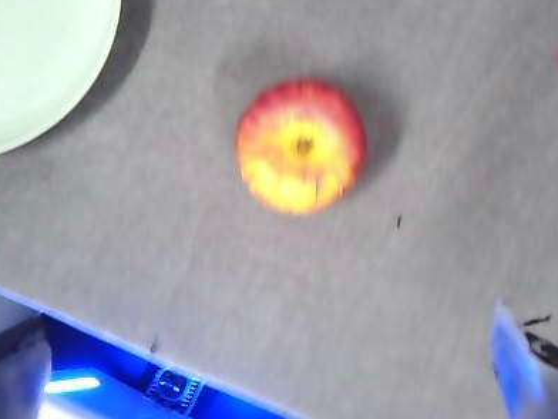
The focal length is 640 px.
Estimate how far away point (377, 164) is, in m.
0.378
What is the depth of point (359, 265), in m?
0.373
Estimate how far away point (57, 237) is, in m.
0.397
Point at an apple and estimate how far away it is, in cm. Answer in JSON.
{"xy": [302, 138], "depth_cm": 32.6}
